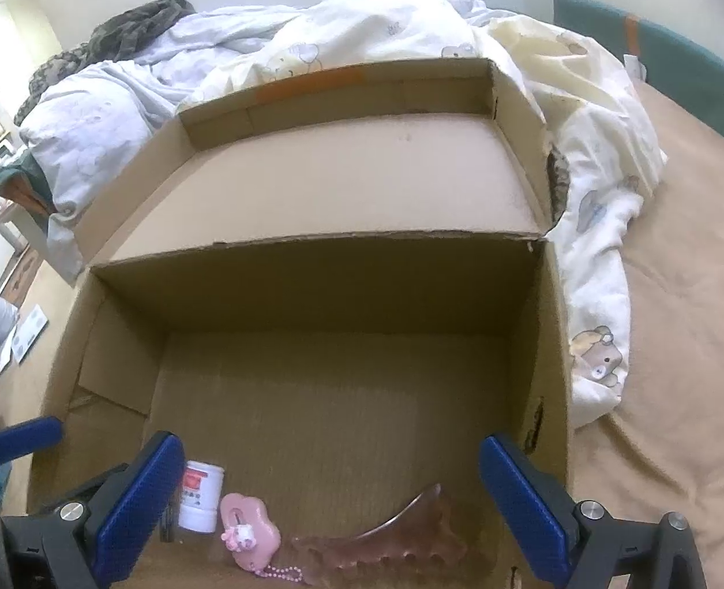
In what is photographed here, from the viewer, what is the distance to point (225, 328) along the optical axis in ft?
0.861

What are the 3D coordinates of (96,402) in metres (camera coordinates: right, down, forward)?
(-0.189, 0.072, 0.193)

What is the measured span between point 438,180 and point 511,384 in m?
0.125

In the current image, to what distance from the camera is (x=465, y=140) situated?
0.210 meters

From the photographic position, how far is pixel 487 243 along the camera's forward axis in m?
0.144

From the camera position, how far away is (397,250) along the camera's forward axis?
15.7 centimetres

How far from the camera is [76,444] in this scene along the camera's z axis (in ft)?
0.548

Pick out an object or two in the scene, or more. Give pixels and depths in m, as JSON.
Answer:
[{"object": "box floor", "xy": [337, 396], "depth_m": 0.226}, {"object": "translucent pink comb", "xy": [388, 540], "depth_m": 0.169}]

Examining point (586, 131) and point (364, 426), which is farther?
point (586, 131)

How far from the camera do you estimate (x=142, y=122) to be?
1.435ft

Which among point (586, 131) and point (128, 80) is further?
point (128, 80)

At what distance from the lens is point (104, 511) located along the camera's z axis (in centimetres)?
5.3

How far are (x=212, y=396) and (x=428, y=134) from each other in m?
0.245

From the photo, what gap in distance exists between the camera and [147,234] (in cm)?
20.0

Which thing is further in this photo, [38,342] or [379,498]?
[38,342]

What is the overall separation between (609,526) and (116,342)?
0.964ft

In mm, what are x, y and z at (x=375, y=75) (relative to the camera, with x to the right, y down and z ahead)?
(14, -179, 250)

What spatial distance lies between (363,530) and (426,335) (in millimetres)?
131
